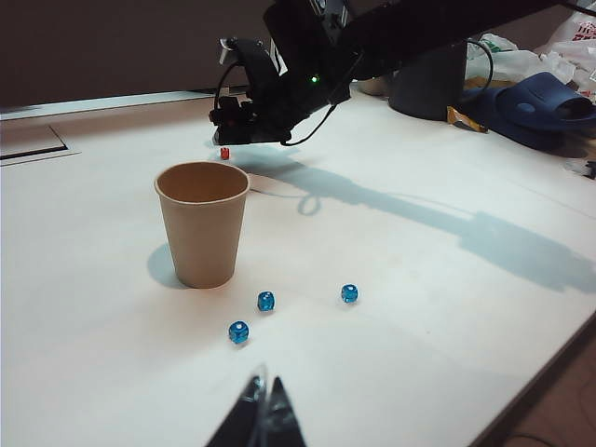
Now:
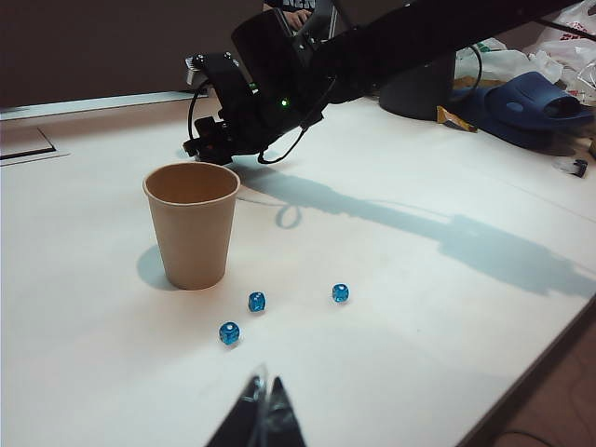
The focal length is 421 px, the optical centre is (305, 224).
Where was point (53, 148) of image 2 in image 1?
[65, 147]
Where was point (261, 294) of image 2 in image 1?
[270, 294]
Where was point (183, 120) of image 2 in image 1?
[197, 118]
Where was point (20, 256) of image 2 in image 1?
[33, 253]
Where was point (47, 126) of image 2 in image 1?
[59, 125]
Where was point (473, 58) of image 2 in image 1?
[484, 58]
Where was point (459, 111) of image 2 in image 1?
[469, 111]
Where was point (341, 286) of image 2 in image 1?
[350, 286]
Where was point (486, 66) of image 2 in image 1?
[497, 66]
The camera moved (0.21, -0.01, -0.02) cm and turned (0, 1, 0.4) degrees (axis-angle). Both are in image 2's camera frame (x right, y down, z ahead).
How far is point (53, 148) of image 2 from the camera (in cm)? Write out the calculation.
In image 1: (65, 147)
Lens distortion: small
Corrected for the turn = (65, 147) rotated by (0, -1, -0.4) degrees = (55, 148)
Shift in x = 55 - 53 = 2 px, too small to triangulate
Depth by eye ~ 57.0 cm
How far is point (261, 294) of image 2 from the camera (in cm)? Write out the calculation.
In image 1: (270, 294)
Lens distortion: small
Corrected for the turn = (270, 294) rotated by (0, -1, -0.4) degrees = (263, 294)
Shift in x = 263 - 261 = 2 px, too small to triangulate
Depth by eye ~ 35.7 cm
